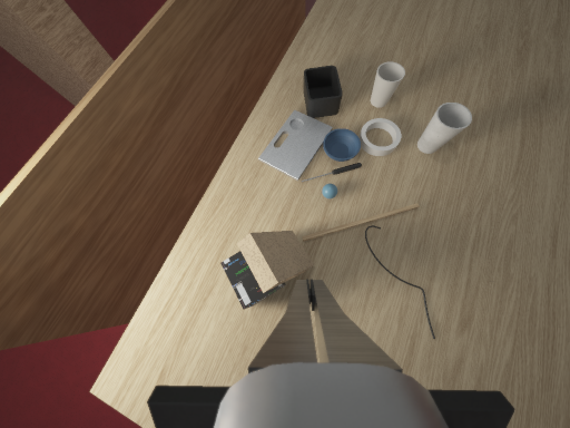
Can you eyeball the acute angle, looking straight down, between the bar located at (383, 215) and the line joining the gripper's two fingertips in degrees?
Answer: 16 degrees
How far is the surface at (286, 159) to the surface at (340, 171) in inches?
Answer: 5 inches
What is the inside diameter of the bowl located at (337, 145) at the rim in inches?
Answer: 3 inches
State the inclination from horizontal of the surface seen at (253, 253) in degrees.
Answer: 27 degrees
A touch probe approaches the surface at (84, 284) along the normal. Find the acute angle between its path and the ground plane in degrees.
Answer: 0 degrees
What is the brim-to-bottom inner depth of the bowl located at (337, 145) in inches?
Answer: 1 inch
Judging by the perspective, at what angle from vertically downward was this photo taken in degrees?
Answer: 19 degrees
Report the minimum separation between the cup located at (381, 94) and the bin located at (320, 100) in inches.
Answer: 3 inches
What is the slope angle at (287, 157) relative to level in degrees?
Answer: 0 degrees
